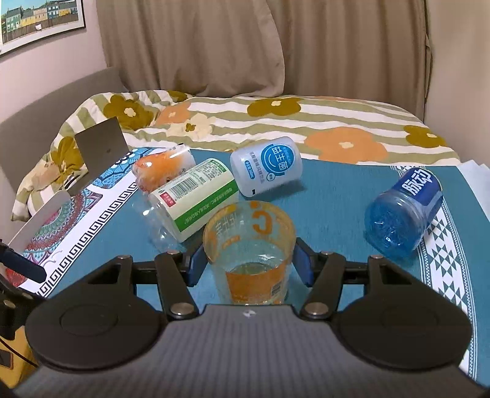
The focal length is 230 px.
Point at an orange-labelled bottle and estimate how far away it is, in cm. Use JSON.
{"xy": [162, 168], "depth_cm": 28.4}
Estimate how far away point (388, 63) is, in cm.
100.2
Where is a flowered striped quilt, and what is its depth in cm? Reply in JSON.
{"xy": [276, 119], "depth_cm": 93.0}
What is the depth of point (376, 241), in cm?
19.9
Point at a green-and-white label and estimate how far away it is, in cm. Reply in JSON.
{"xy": [190, 202], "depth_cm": 21.5}
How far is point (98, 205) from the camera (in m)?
0.313
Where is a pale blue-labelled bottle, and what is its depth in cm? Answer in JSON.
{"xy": [266, 165], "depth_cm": 25.4}
